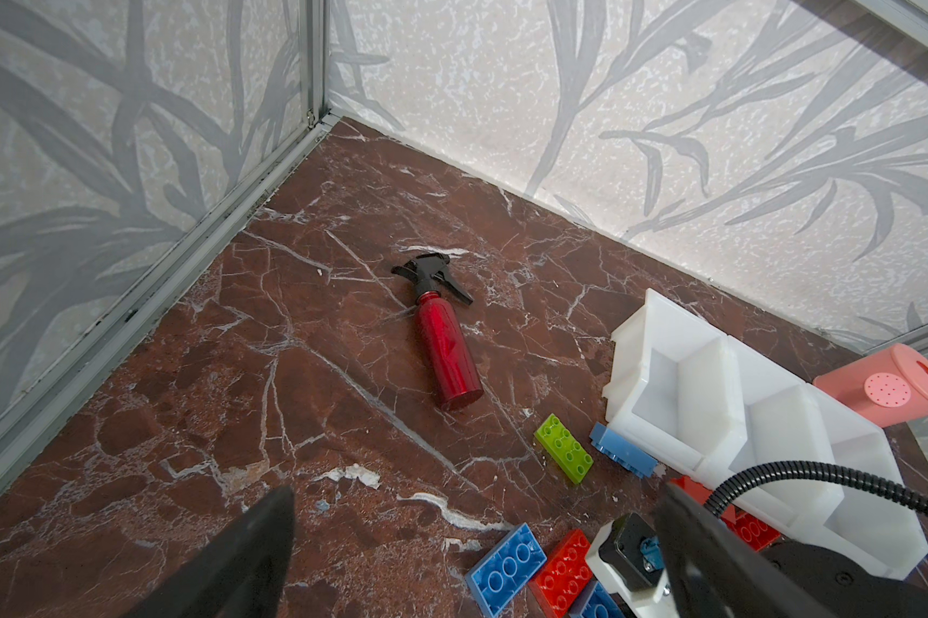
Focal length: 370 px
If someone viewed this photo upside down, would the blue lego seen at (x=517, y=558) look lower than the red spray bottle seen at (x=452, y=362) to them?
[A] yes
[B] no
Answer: B
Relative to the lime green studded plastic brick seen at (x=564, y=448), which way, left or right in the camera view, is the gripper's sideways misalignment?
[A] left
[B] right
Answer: A
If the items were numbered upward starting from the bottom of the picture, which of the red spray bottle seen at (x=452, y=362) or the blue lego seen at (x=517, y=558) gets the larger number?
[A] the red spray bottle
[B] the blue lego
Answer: A
